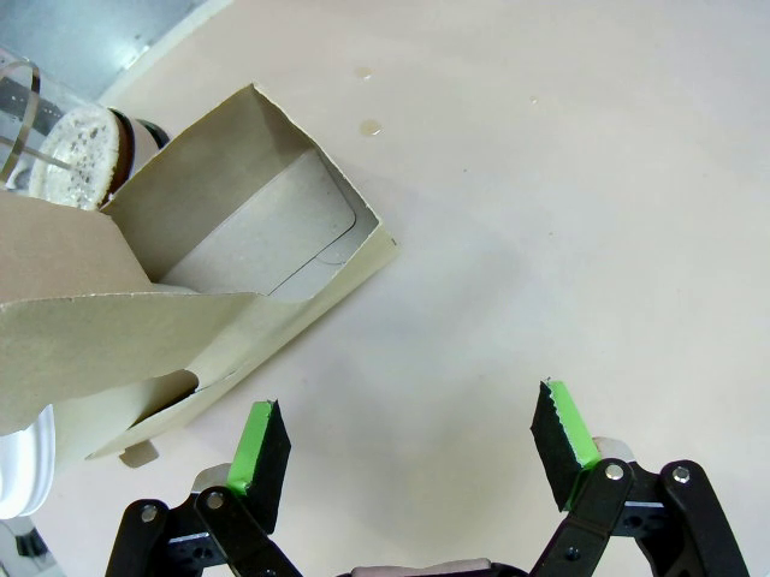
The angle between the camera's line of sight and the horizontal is 81°.
